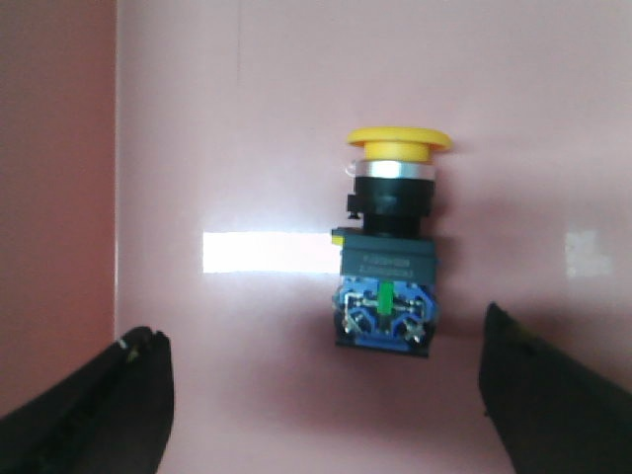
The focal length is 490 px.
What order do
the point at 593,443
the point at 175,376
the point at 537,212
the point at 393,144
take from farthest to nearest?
1. the point at 175,376
2. the point at 537,212
3. the point at 393,144
4. the point at 593,443

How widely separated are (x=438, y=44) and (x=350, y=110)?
0.043m

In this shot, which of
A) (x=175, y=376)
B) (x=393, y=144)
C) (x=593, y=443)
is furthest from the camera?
(x=175, y=376)

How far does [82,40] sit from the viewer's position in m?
0.199

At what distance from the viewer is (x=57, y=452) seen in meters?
0.072

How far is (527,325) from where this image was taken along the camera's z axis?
0.611 feet

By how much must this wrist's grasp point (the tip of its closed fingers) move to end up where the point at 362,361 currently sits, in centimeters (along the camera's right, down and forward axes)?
(1.7, 2.3, 7.9)

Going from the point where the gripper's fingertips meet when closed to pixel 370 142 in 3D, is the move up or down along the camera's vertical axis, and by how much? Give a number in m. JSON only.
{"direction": "up", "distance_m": 0.061}

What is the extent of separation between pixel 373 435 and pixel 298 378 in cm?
3.7

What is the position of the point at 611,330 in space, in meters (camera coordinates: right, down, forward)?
(0.110, 0.039, 0.181)

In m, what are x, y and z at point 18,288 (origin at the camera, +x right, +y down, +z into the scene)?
(-0.099, 0.021, 0.165)

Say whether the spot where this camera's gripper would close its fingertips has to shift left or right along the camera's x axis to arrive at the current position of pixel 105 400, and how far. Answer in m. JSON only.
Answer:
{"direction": "left", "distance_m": 0.040}

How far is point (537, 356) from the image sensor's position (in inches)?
3.63

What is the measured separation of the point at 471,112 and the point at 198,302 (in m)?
0.136

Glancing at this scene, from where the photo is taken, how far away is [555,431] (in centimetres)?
8.4

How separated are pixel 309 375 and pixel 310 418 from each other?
1.7 centimetres

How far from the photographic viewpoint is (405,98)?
196mm

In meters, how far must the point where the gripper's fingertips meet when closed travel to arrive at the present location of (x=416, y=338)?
0.060

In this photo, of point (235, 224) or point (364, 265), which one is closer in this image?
point (364, 265)

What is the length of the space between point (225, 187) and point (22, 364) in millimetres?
97

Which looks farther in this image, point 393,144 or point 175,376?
point 175,376

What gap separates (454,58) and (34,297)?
180mm

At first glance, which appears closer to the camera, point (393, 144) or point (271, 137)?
point (393, 144)

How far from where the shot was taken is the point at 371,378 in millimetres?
195

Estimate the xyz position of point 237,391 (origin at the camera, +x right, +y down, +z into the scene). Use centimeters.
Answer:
(-3.1, 6.9, 20.3)

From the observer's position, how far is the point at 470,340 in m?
0.190

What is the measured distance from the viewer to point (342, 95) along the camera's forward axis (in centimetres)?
20.0
